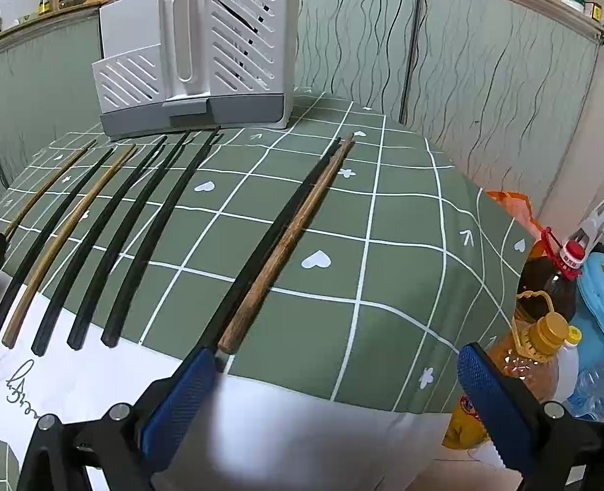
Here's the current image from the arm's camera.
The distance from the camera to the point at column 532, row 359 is 26.7 centimeters.
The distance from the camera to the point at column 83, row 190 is 22.8 centimeters.
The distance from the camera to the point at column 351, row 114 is 35.5 centimeters.
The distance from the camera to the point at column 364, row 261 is 16.2 centimeters.
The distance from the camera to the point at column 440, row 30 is 45.1 centimeters.
